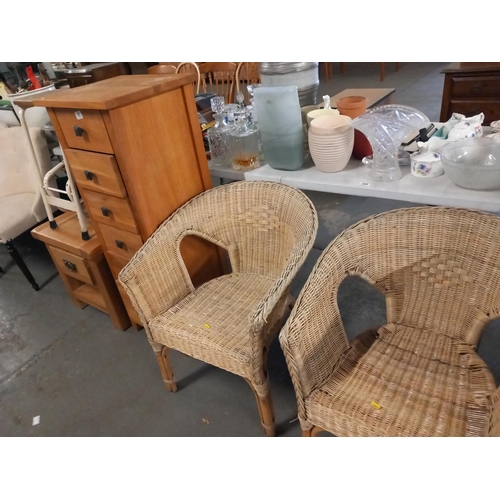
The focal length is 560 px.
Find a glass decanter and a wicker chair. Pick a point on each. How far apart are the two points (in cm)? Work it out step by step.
Glass decanter: at (219, 135), depth: about 212.5 cm
Wicker chair: at (231, 297), depth: about 191.6 cm
Gap across the image: about 59.9 cm
Depth gap = 212.5 - 191.6 = 20.9 cm
Distance = sqrt(gap across the image^2 + depth gap^2) = sqrt(59.9^2 + 20.9^2) = 63.4 cm
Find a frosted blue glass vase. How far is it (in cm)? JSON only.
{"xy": [280, 126], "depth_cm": 186.8}
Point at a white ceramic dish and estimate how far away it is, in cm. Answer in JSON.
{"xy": [426, 164], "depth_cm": 173.2}
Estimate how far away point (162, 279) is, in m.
1.86
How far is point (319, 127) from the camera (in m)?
1.79
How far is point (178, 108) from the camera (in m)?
1.88
